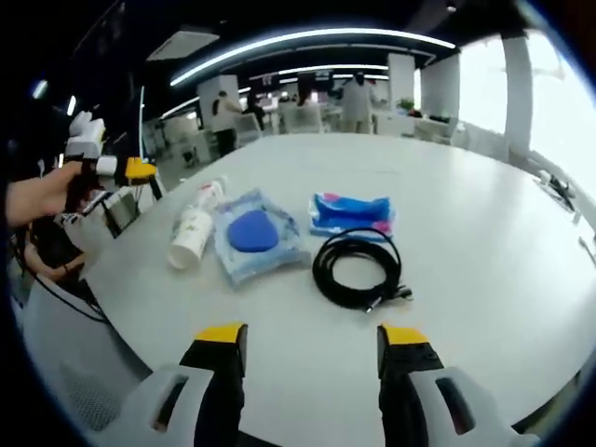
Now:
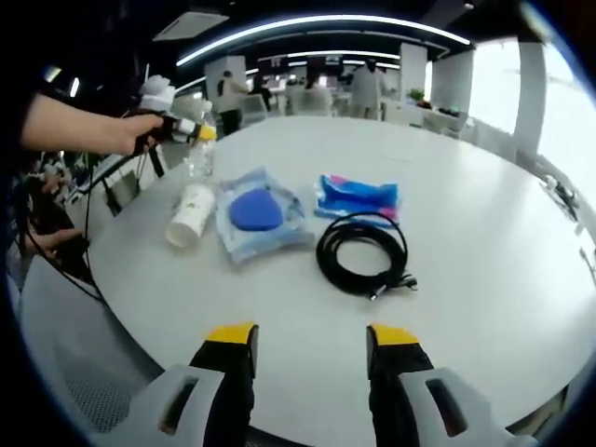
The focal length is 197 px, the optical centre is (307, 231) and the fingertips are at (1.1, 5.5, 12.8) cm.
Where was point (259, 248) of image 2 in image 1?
[258, 268]
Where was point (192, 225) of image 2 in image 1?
[192, 248]
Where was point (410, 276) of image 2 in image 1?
[404, 287]
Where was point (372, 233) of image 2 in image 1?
[366, 248]
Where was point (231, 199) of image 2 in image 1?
[229, 221]
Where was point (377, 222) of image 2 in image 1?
[370, 236]
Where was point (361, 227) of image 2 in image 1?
[355, 243]
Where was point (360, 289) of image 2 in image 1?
[356, 302]
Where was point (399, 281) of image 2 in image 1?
[395, 293]
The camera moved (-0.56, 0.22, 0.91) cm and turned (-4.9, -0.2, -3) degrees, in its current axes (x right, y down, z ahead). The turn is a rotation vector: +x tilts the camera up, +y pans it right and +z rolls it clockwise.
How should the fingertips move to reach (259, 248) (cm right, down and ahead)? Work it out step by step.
Match in image 1: (258, 268)
Lens distortion: small
Corrected for the turn = (258, 268) rotated by (4.9, 0.2, 3) degrees = (258, 248)
Disparity in x = 258 - 259 = -1 px, too small to triangulate
Depth ≈ 22.5 cm
Right of the camera = (x - centre x) × depth / focal length = (259 - 307) × 22.5 / 197 = -5.5 cm
Down from the camera = (y - centre y) × depth / focal length = (248 - 231) × 22.5 / 197 = 1.9 cm
Offset = (right, down, depth) - fingertips = (-5.5, 1.9, 22.5) - (1.1, 5.5, 12.8) = (-6.6, -3.6, 9.7) cm
Between the fingers? no
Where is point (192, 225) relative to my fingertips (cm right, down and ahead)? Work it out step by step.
Match in image 1: (192, 248)
Lens distortion: too large to triangulate
Depth ≈ 22.9 cm
Right of the camera ≈ -15.3 cm
Down from the camera ≈ -0.8 cm
Offset = (right, down, depth) - fingertips = (-15.3, -0.8, 22.9) - (1.1, 5.5, 12.8) = (-16.4, -6.3, 10.1) cm
Between the fingers? no
